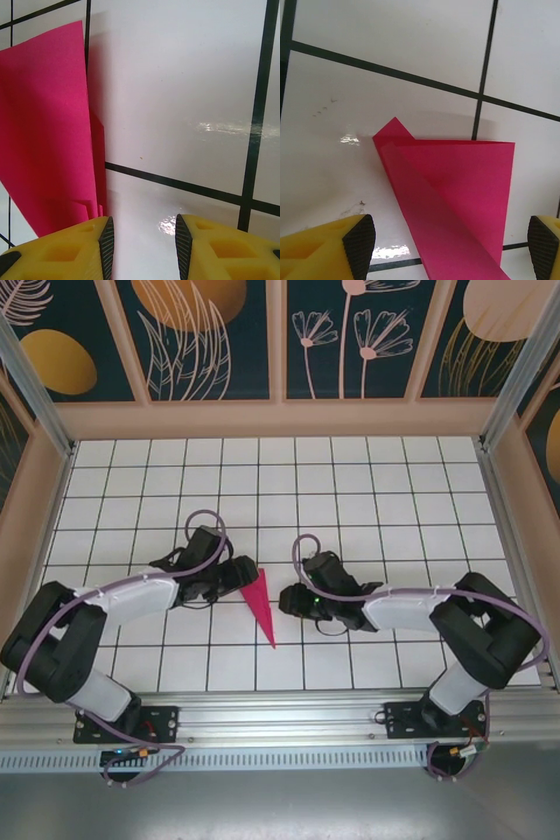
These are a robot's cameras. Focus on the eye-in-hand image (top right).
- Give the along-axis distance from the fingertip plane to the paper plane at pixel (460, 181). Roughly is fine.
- Around 4 cm forward.
